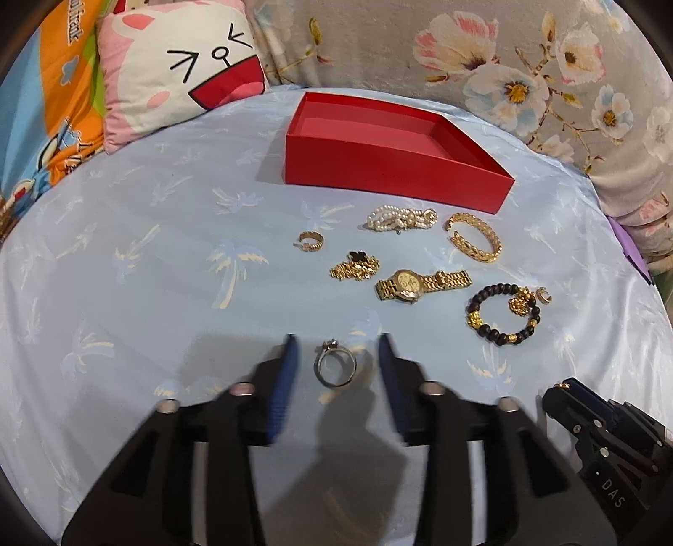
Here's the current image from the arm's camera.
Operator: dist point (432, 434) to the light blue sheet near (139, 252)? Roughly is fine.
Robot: approx 21 centimetres
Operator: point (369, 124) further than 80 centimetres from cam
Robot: No.
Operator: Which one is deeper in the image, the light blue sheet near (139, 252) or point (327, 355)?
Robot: That would be the light blue sheet near (139, 252).
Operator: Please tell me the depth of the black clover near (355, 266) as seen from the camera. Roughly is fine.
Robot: It's roughly 17 centimetres from the lens.
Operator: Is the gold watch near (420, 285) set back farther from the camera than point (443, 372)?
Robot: Yes.
